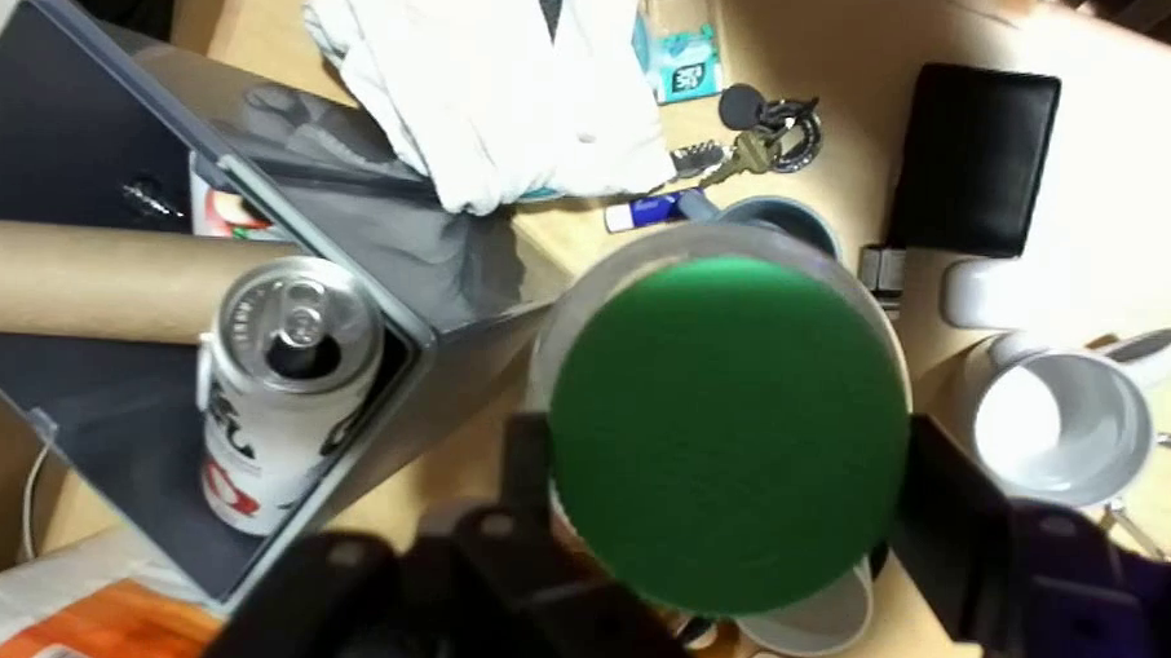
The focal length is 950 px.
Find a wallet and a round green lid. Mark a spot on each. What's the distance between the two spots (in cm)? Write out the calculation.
Wallet: at (977, 162), depth ~ 58.4 cm
Round green lid: at (727, 433), depth ~ 15.8 cm
Difference across the image ~ 27.4 cm
Depth difference = 58.4 - 15.8 = 42.6 cm
Distance = sqrt(difference across the image**2 + depth difference**2) = sqrt(27.4**2 + 42.6**2) = 50.7 cm
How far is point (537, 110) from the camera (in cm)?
57.4
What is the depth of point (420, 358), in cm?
34.1
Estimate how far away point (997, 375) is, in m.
0.516
